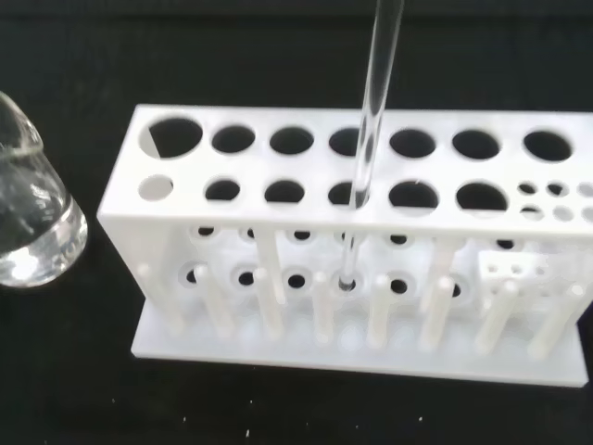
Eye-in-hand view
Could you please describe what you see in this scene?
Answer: A white test tube rack with round holes and a row of upright pegs stands on a black surface. A thin, clear, glass-like tube or rod stands through one of its holes. Part of a clear, rounded container is visible at the left edge.
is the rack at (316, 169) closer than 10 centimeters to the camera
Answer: no
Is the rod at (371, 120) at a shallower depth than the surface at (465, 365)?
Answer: yes
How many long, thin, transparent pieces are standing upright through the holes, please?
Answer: Just one.
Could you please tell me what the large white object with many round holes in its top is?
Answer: It is a test tube rack.
